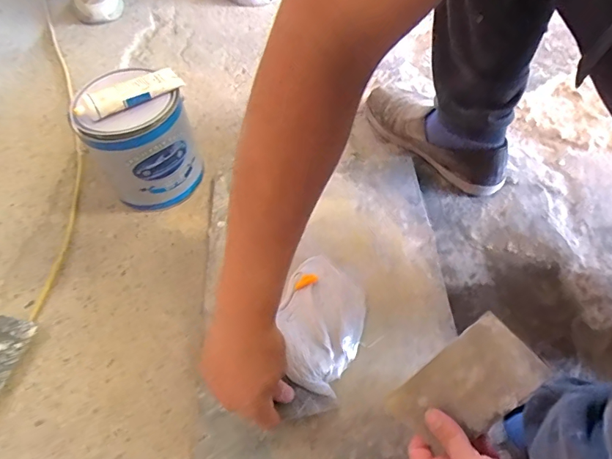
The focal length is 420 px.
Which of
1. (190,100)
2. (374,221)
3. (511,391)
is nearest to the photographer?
(511,391)

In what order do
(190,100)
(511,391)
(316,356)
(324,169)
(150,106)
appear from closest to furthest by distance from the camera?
(324,169)
(511,391)
(316,356)
(150,106)
(190,100)

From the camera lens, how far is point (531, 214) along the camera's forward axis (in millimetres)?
668

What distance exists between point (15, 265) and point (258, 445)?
0.46 metres

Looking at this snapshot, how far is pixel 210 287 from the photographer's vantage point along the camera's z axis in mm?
577

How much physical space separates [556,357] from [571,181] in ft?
1.00

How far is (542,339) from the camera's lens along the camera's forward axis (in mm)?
557

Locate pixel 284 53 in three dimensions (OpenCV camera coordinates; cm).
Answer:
(-1.5, -12.5, 30.2)

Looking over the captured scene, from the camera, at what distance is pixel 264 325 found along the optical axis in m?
0.40

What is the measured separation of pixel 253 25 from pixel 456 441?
951mm

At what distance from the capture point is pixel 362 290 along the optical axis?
0.58 m

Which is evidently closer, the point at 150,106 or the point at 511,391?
the point at 511,391

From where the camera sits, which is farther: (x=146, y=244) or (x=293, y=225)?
(x=146, y=244)

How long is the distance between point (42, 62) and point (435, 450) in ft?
3.22

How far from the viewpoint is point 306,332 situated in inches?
20.78

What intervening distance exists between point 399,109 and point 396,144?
59 mm

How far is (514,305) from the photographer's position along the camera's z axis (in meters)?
0.58

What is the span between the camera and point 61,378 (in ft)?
1.75

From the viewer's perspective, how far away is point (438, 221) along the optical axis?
0.67 meters

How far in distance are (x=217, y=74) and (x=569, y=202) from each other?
68.8 centimetres

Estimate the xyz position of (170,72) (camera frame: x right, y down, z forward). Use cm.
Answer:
(-19.5, -22.6, 60.5)

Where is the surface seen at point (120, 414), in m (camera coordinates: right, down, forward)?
(-0.225, 0.224, 0.508)

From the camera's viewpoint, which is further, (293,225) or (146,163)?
(146,163)
